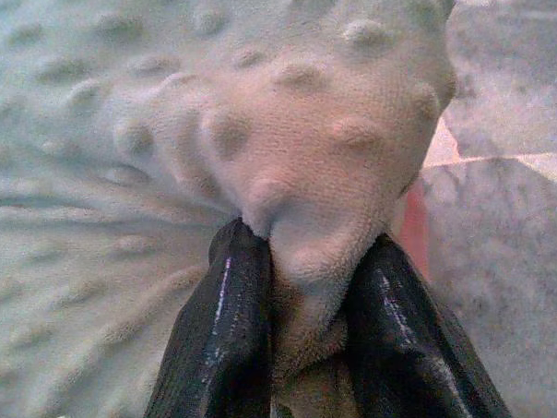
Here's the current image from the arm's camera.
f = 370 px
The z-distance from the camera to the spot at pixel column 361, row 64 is 3.3 inches.
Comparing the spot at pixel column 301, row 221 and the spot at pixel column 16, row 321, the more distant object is the spot at pixel column 16, row 321.
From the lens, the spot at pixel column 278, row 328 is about 3.0 inches away.
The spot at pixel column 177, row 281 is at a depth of 4.2 inches.
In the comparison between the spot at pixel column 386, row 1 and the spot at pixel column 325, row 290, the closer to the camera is the spot at pixel column 325, row 290.
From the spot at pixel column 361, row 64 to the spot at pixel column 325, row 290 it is 2.0 inches.
